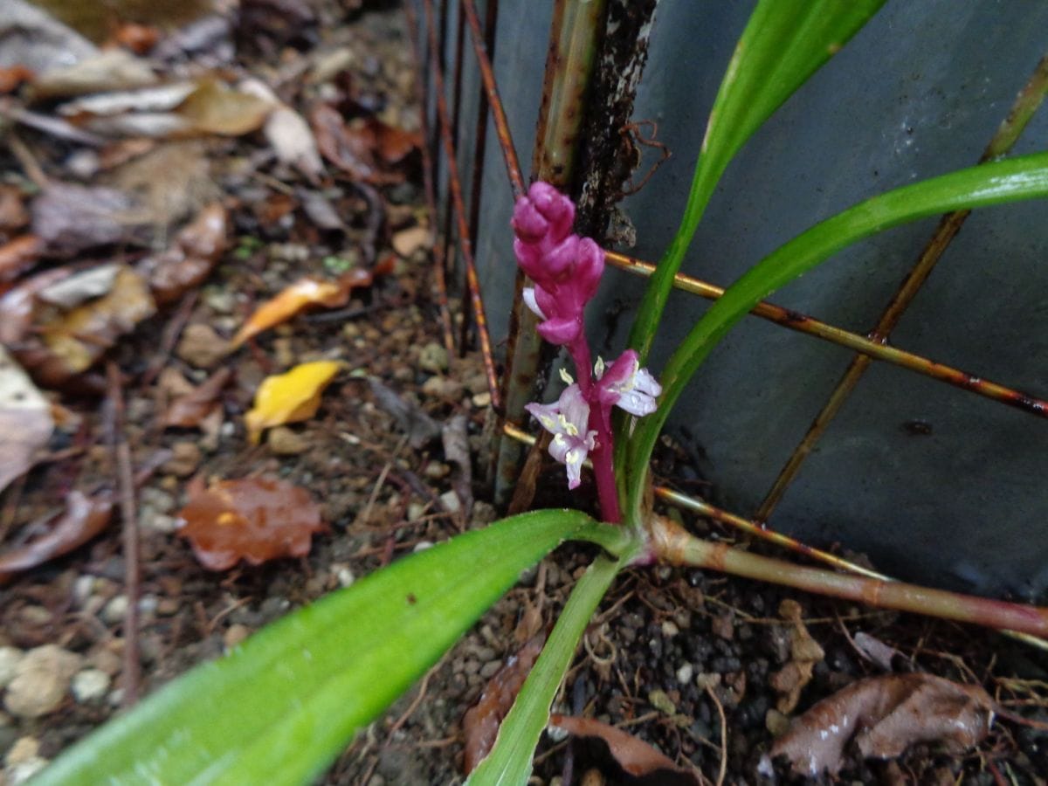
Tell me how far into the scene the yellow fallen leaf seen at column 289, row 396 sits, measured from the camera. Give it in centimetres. 21.7 cm.
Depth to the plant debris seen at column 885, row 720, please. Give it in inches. 6.5 in.
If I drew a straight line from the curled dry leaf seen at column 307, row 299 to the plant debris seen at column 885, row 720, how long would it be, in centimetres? 16.2 cm.
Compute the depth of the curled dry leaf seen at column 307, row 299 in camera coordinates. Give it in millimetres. 241 mm.
